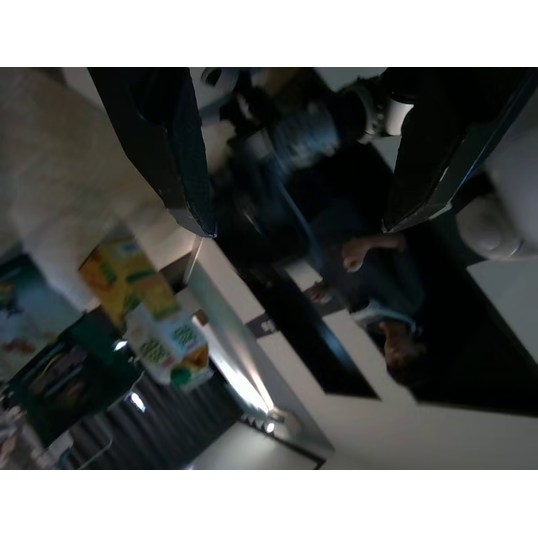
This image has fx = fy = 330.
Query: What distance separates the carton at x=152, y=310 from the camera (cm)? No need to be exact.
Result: 45
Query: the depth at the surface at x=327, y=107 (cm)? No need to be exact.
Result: 34
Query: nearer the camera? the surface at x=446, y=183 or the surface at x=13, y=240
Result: surface at x=446, y=183
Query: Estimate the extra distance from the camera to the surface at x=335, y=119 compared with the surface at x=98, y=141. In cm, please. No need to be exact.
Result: 6
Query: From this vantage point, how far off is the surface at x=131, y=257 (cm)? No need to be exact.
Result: 47
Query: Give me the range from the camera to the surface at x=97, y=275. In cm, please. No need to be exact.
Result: 45
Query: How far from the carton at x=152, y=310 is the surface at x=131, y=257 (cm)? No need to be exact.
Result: 9
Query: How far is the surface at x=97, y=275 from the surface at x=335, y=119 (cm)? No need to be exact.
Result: 36
